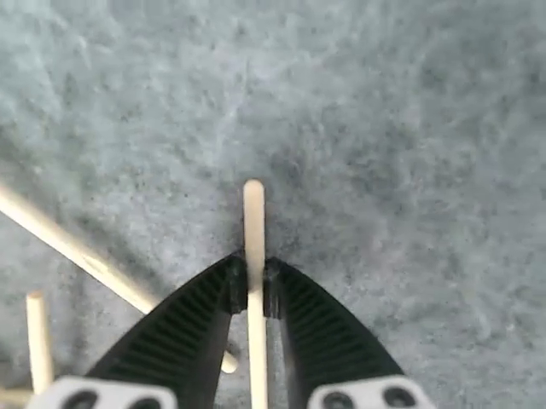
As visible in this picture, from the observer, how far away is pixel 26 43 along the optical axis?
0.302 feet

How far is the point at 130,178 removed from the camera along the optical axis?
0.105 meters

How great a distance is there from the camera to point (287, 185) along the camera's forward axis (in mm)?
105

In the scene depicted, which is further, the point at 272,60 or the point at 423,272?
the point at 423,272

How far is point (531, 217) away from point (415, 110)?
0.046 meters

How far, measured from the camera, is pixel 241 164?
0.338 feet

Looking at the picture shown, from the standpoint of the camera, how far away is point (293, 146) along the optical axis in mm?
101

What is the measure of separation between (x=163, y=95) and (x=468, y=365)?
0.413 ft

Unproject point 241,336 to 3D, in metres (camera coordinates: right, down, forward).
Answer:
(-0.013, 0.043, 0.126)

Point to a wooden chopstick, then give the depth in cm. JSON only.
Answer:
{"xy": [253, 214], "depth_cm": 10.7}

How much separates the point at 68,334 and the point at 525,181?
5.74 inches

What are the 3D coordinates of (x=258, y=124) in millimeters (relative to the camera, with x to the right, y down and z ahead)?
(-6, -21, 99)

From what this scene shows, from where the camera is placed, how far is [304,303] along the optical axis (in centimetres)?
10.0

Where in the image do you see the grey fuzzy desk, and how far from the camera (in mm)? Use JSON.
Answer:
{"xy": [409, 129], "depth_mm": 99}

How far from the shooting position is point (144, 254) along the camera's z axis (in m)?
0.115

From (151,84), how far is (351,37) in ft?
0.163

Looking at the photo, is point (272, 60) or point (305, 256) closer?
point (272, 60)

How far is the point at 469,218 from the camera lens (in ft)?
0.354
